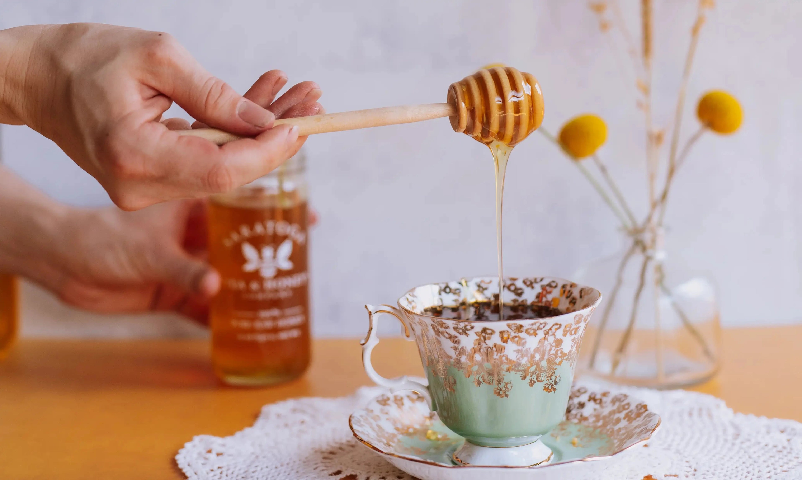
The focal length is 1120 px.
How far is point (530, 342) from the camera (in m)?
0.484
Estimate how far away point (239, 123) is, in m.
0.482
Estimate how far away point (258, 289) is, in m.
0.654
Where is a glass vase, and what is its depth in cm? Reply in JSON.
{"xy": [650, 318], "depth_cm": 64.6}
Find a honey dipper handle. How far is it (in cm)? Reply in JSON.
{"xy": [344, 120], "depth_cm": 48.6}
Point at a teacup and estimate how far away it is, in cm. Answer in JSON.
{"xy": [493, 360], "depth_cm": 48.6}
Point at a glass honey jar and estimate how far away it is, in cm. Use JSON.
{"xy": [260, 278], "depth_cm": 65.3}
